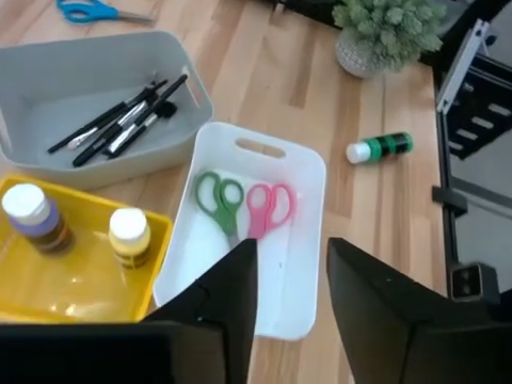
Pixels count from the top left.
If the cylindrical green bottle @ [366, 150] stays put and the green-handled scissors is nudged so they touch, which way is the green-handled scissors nudged, right or left, as the camera sees it?
right
If the white cap @ [25, 203] swapped spots with whatever lies at the centre of the frame, would the white cap @ [25, 203] head right or left?
right
Suppose a sound pulse were emitted from the camera. Which would it hit sooner, the white cap @ [25, 203] or the green-handled scissors?
the white cap
Tap the white cap @ [25, 203] on its right side, camera view. Does the white cap @ [25, 203] end up farther or closer, relative to the green-handled scissors?
farther
From the camera's view, to which side is the gripper displaced from the cylindrical green bottle @ [366, 150], left or right?
left
